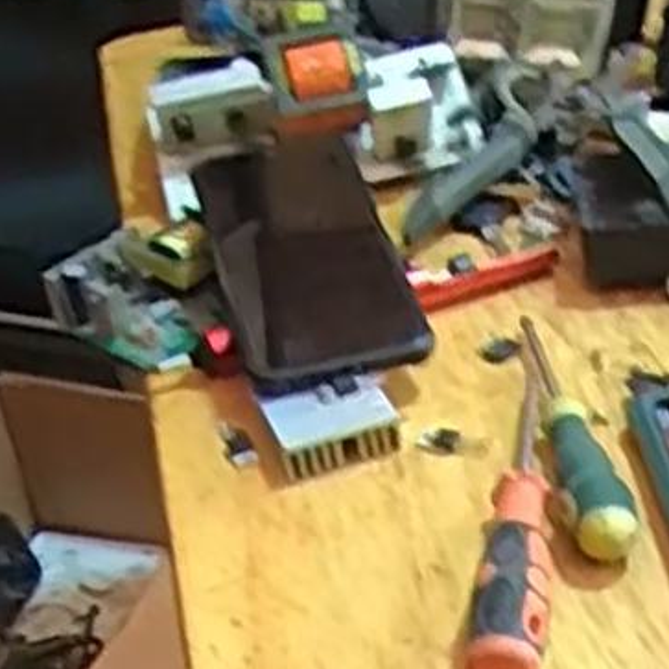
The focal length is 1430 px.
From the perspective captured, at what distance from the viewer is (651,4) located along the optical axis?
79.0cm

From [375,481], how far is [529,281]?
0.490 feet

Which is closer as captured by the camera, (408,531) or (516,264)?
(408,531)

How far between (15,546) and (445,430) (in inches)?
29.76

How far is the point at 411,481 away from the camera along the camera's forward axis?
0.549m

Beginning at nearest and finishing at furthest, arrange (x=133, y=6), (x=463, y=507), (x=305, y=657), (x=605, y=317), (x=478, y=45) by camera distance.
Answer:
(x=305, y=657)
(x=463, y=507)
(x=605, y=317)
(x=478, y=45)
(x=133, y=6)

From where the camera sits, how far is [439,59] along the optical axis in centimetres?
76.9

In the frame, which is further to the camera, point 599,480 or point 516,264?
point 516,264

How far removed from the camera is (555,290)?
644 mm

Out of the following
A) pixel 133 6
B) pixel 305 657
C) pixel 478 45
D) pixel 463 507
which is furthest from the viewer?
pixel 133 6

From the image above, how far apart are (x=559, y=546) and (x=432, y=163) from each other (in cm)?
28.4

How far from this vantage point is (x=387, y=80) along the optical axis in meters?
0.749

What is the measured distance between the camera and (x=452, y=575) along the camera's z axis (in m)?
0.507

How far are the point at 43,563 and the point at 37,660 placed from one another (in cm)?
15.0

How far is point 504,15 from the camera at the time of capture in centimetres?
79.2

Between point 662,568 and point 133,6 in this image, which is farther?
point 133,6

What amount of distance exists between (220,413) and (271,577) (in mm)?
102

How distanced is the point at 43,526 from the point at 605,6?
2.332 feet

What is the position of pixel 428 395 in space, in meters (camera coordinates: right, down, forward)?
(0.039, 0.025, 0.592)

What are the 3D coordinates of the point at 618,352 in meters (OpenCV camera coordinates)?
(0.121, 0.008, 0.602)

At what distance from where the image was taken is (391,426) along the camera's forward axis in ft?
1.823

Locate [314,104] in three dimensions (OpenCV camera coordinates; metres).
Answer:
(-0.010, -0.113, 0.717)

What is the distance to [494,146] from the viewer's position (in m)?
0.699
